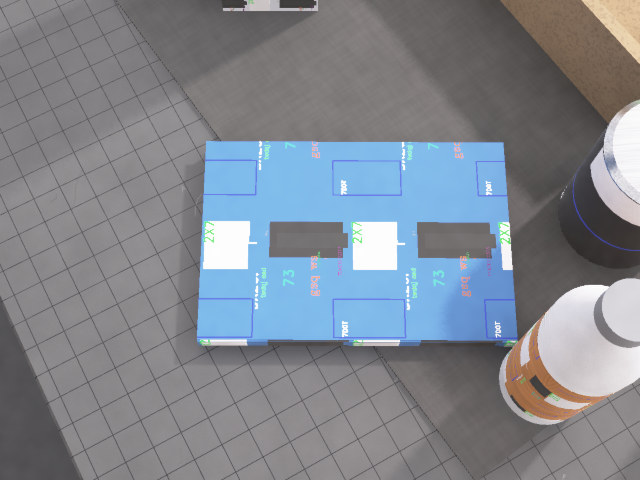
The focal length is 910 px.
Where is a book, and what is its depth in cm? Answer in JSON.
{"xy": [355, 245], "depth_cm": 59.7}
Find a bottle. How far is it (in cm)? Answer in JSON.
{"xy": [575, 353], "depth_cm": 44.8}
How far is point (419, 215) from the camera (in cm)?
60.5
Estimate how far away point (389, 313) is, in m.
0.582
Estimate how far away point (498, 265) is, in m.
0.594
